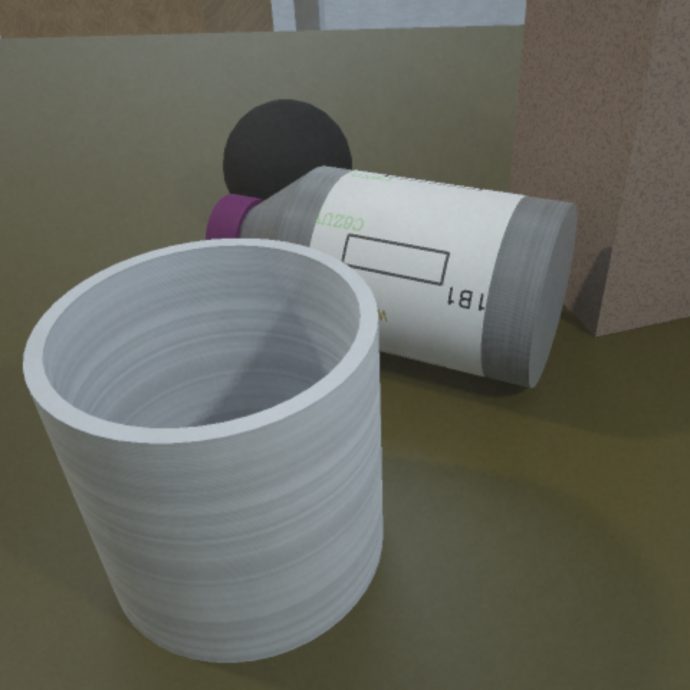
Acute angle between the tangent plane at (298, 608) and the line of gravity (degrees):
0
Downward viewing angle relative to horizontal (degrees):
37
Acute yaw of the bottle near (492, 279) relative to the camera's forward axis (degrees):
62
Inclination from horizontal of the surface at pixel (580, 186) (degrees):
90
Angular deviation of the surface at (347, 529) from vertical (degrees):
0
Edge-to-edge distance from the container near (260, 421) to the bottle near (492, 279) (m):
0.034
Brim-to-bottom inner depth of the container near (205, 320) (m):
0.069
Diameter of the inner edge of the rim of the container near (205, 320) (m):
0.067
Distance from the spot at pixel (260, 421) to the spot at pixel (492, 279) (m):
0.104
